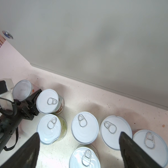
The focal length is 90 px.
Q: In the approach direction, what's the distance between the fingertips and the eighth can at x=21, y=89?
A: Approx. 22.2 centimetres.
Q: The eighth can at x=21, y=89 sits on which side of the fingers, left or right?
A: Left!
